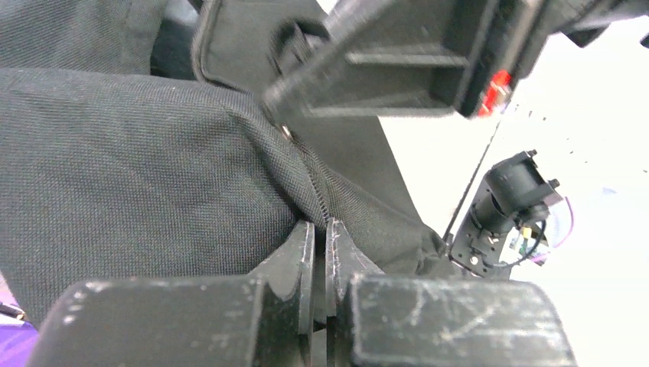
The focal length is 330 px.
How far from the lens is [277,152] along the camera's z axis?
5.49 inches

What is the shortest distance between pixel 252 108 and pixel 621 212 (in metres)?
0.721

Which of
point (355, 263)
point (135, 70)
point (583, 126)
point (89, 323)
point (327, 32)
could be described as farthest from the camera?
point (583, 126)

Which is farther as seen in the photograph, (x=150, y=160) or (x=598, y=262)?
(x=598, y=262)

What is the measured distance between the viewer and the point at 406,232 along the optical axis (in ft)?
0.675

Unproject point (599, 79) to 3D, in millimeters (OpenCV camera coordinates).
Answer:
(500, -192, 595)

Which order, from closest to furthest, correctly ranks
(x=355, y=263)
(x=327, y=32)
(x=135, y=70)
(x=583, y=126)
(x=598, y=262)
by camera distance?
1. (x=355, y=263)
2. (x=327, y=32)
3. (x=135, y=70)
4. (x=598, y=262)
5. (x=583, y=126)

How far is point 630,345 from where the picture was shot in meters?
0.466

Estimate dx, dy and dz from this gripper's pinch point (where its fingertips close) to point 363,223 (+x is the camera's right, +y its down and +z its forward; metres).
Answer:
(0.023, 0.002, 0.022)

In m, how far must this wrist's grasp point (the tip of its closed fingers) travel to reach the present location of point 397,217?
0.071

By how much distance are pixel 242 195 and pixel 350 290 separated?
111mm

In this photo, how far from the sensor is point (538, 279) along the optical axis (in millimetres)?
502

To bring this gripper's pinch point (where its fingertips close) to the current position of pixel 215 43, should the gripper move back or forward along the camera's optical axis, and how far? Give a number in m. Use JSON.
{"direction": "forward", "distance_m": 0.057}

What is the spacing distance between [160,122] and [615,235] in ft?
2.352

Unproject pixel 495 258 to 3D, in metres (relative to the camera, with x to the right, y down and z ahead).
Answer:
(0.260, 0.113, 0.500)

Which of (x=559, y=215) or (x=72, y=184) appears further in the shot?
(x=559, y=215)

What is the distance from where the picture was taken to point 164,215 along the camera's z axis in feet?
0.458

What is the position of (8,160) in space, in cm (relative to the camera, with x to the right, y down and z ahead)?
(-12.3, -1.0, 12.8)

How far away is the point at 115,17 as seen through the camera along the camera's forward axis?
191mm

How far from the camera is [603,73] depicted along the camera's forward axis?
59.0 cm

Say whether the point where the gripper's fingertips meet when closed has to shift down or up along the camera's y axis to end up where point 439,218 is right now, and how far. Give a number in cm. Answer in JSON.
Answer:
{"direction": "down", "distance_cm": 3.7}

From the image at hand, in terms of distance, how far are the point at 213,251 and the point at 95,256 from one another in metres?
0.045

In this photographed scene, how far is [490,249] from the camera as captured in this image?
1.657 feet

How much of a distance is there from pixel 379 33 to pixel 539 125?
700 millimetres

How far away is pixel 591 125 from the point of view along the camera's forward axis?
2.131ft

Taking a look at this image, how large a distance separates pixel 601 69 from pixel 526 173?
351 mm

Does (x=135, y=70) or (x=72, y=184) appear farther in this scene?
(x=135, y=70)
